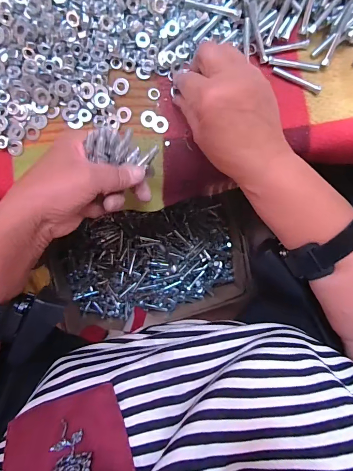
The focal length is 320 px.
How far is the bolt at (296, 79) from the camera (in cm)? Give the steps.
Edges: (271, 69), (320, 91)
Actual span ≈ 5.8 cm
Span in the image = √((320 − 271)² + (91 − 69)²) = 54 px
Depth = focal length × actual span / span in the image = 320 × 5.8 / 54 = 34.4 cm
